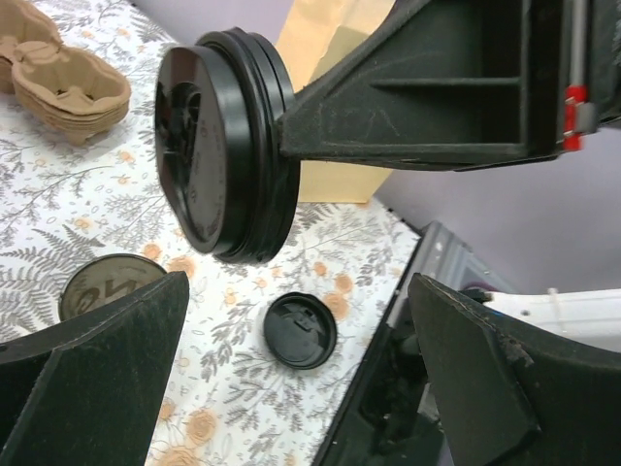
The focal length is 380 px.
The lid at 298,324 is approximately 3.5 in in width.
